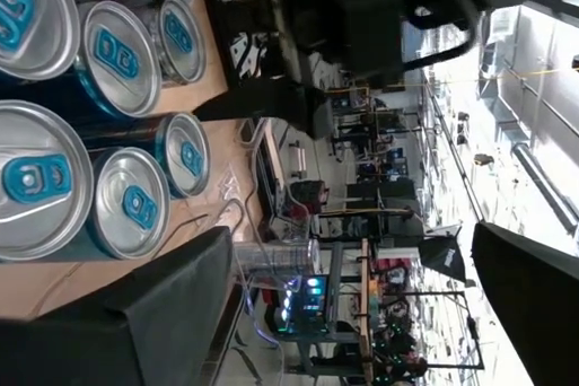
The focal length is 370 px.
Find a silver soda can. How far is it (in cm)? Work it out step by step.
Position in the image: (128, 221)
Edge pixels: (110, 149), (110, 259)
Apparent span = 259 - 149 = 110 px
Actual span ≈ 4.7 cm
Depth = focal length × actual span / apparent span = 370 × 4.7 / 110 = 15.8 cm
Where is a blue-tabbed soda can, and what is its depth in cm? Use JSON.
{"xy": [170, 136], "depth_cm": 20.7}
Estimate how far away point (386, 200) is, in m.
4.054
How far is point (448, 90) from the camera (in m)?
4.169
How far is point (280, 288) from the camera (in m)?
0.547
